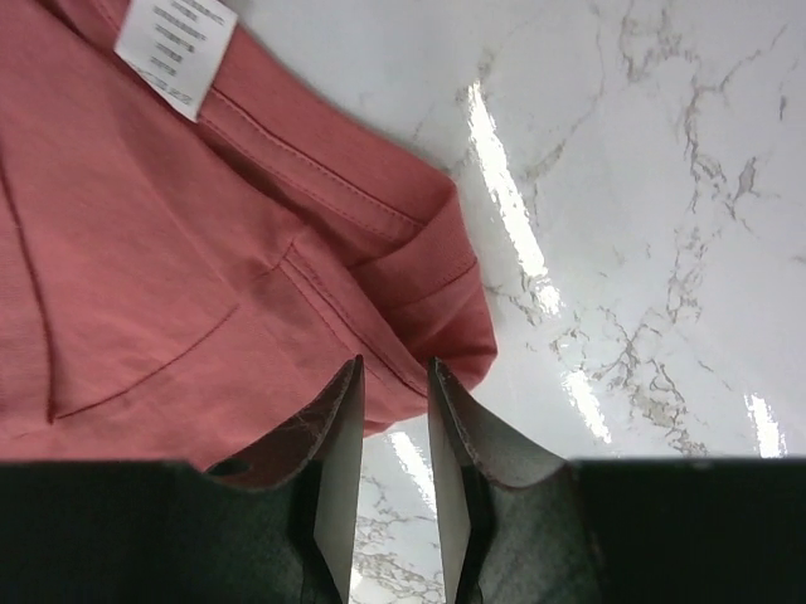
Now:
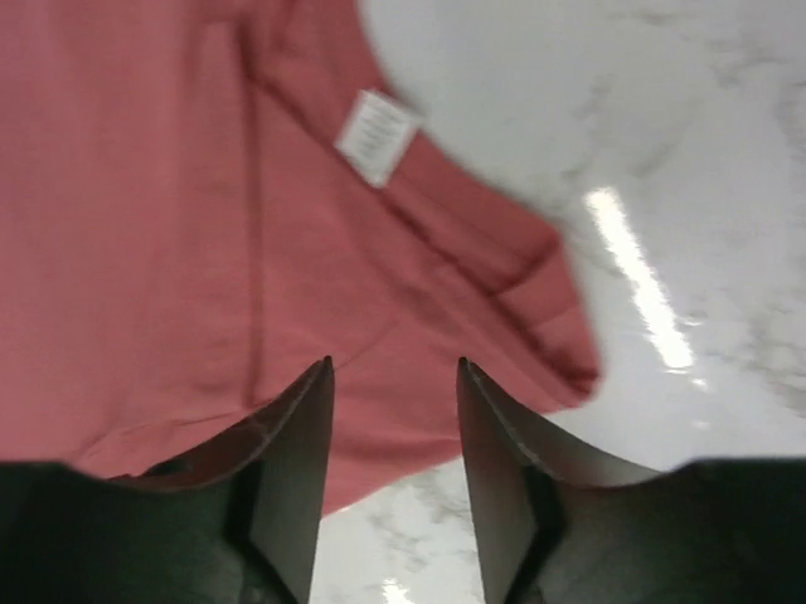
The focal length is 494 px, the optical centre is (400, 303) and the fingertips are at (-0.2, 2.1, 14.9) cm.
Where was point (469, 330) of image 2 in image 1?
[327, 312]
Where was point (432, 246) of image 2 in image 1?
[280, 200]
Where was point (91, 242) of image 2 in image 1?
out of view
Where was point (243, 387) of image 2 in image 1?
[46, 398]
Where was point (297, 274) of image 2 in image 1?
[93, 244]
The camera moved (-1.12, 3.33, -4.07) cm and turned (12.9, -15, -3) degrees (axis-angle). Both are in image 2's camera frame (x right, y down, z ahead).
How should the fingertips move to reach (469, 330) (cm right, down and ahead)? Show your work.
Match in image 1: (327, 312)
Lens distortion: small
With the camera's turn undone = (327, 312) rotated by (-12.9, 15, 3) degrees = (454, 425)
Parallax in y = 425 - 330 = 95 px
Pixels from centre = 425 - 303 = 122 px
Depth = (focal length * move down - pixels from centre * move ahead) / parallax = (494 * 3.33 - 122 * (-4.07)) / 95 = (1645.02 - (-496.54)) / 95 = 2141.56 / 95 = 22.5 cm
Right of the camera = (x - centre x) * depth / focal length = (469 - 400) * 22.5 / 494 = 3.1 cm
Down from the camera = (y - centre y) * depth / focal length = (330 - 303) * 22.5 / 494 = 1.2 cm
From the fingertips = (right, down, depth) - fingertips = (3.1, 1.2, 22.5) - (-0.2, 2.1, 14.9) = (3.3, -0.9, 7.6) cm
If I closed now, would that point be between the fingertips? no
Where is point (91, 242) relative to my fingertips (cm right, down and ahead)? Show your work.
Match in image 1: out of view, so can't triangulate
Estimated depth: about 27.3 cm
Right of the camera: about -17.3 cm
Down from the camera: about -3.4 cm
From the fingertips = (right, down, depth) - fingertips = (-17.3, -3.4, 27.3) - (-0.2, 2.1, 14.9) = (-17.1, -5.5, 12.4) cm
If I closed now, would that point be between the fingertips? no
